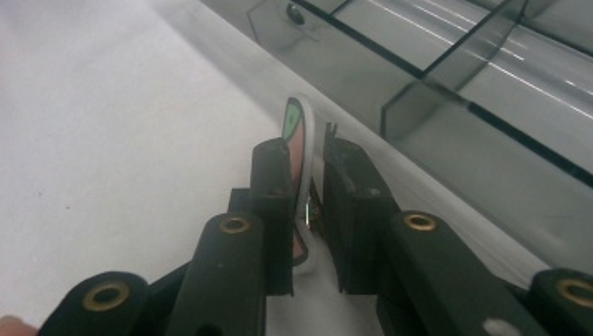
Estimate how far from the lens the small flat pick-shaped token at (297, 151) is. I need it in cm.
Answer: 10.2 centimetres
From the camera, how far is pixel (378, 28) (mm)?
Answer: 137 millimetres
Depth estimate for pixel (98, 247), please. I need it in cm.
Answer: 11.5 centimetres
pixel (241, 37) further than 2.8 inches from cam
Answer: yes
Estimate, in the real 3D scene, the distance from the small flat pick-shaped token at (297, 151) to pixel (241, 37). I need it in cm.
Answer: 7.4 centimetres
